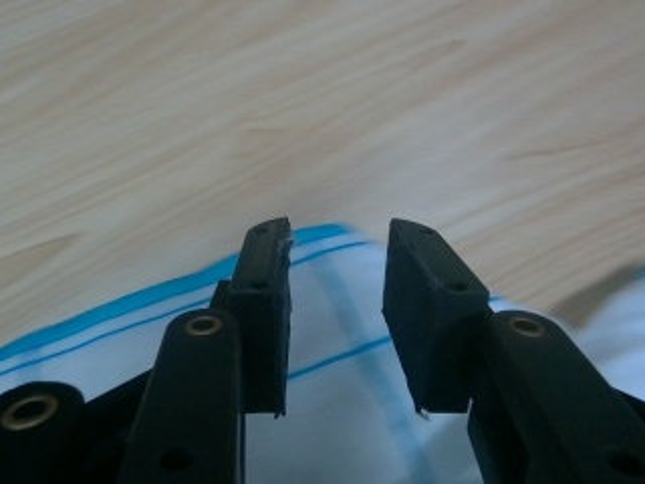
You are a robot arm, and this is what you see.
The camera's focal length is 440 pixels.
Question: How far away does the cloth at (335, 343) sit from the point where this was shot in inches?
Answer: 5.5 inches

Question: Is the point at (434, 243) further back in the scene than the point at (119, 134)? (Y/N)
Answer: N

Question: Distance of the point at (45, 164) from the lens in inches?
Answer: 6.5 inches

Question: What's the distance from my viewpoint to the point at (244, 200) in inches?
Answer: 6.3 inches

